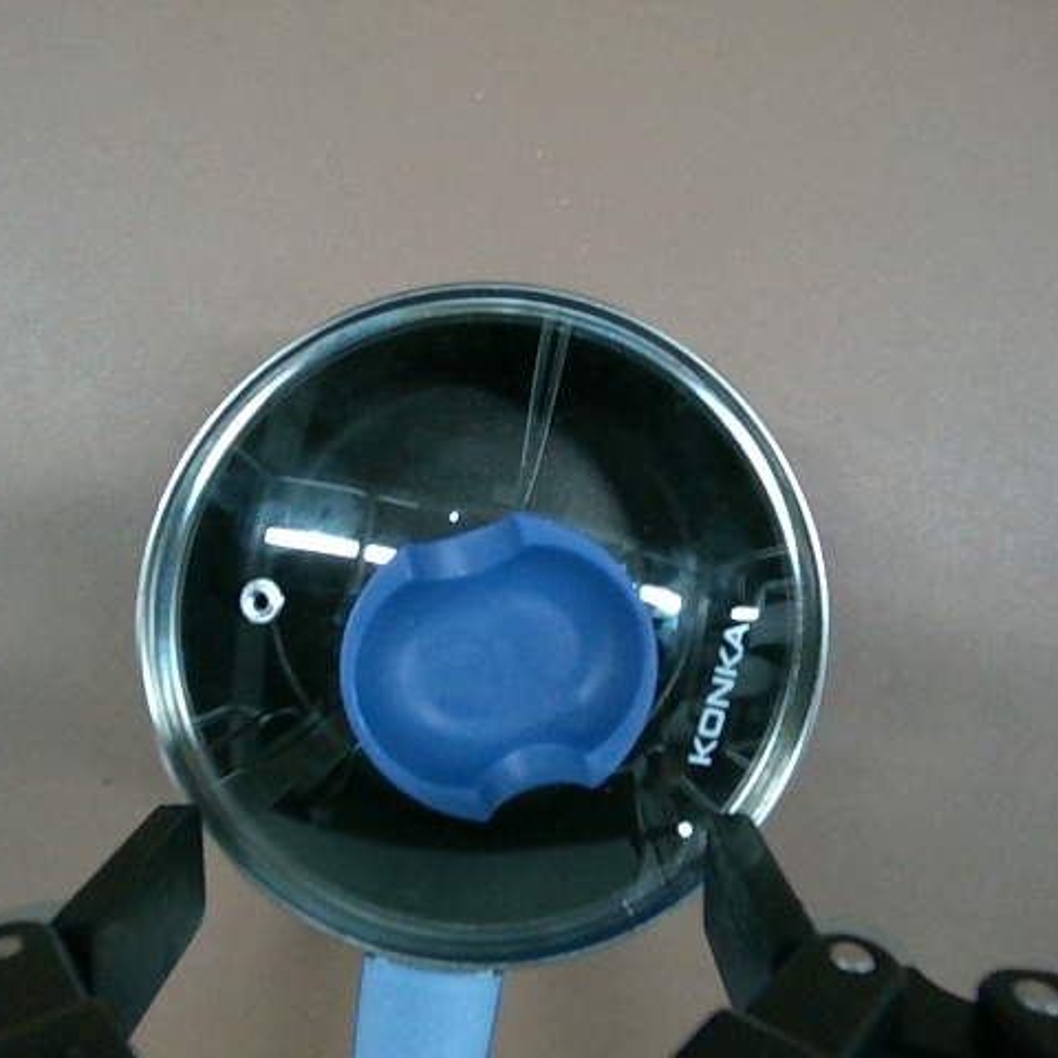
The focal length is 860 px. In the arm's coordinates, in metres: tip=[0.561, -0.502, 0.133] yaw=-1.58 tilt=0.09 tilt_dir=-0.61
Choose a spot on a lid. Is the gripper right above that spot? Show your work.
Lid: at (318, 649)
Where the gripper would land: (461, 711)
Error right in the picture ≈ -0.037 m
Error up in the picture ≈ 0.032 m
Picture right, in the arm's axes = (cos(yaw), sin(yaw)) = (cos(-1.58), sin(-1.58)) = (-0.009, -1.000)
Picture up, in the arm's axes = (-sin(yaw), cos(yaw)) = (1.000, -0.009)
Move = error right × picture right + error up × picture up = -0.037 × (-0.009, -1.000) + 0.032 × (1.000, -0.009) = (0.032, 0.037) m
Target = tip + move = (0.561, -0.502) + (0.032, 0.037) = (0.593, -0.465) m
Distance to move = √(0.032² + 0.037²) = 0.049 m
Lined up (within 0.02 m)? 0.049 ≥ 0.02, so no
